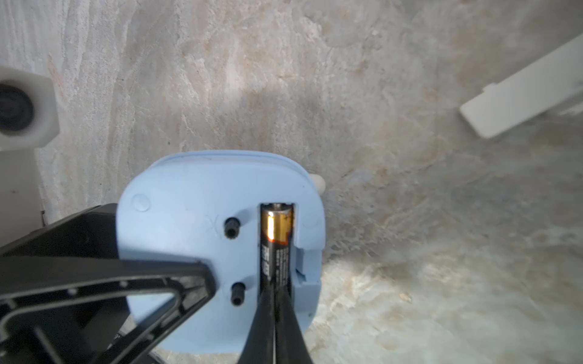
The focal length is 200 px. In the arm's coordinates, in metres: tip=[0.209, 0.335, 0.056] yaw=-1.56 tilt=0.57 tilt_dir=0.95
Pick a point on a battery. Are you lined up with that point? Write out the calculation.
Battery: at (275, 248)
Where the gripper would land: (310, 257)
Error right in the picture ≈ 0.000 m
Error up in the picture ≈ 0.025 m
Picture right, in the arm's axes = (cos(yaw), sin(yaw)) = (cos(-1.56), sin(-1.56)) = (0.011, -1.000)
Picture up, in the arm's axes = (-sin(yaw), cos(yaw)) = (1.000, 0.011)
Move = error right × picture right + error up × picture up = 0.000 × (0.011, -1.000) + 0.025 × (1.000, 0.011) = (0.025, 0.000) m
Goal = tip + move = (0.209, 0.335) + (0.025, 0.000) = (0.234, 0.335) m
Length of the move = √(0.025² + 0.000²) = 0.025 m
Lined up (within 0.02 m)? 0.025 ≥ 0.02, so no
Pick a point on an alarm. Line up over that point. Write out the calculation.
Alarm: at (196, 239)
Where the gripper would land: (310, 257)
Error right in the picture ≈ -0.028 m
Error up in the picture ≈ 0.029 m
Picture right, in the arm's axes = (cos(yaw), sin(yaw)) = (cos(-1.56), sin(-1.56)) = (0.011, -1.000)
Picture up, in the arm's axes = (-sin(yaw), cos(yaw)) = (1.000, 0.011)
Move = error right × picture right + error up × picture up = -0.028 × (0.011, -1.000) + 0.029 × (1.000, 0.011) = (0.029, 0.028) m
Goal = tip + move = (0.209, 0.335) + (0.029, 0.028) = (0.238, 0.363) m
Length of the move = √(0.029² + 0.028²) = 0.040 m
Lined up already (within 0.02 m)? 0.040 ≥ 0.02, so no
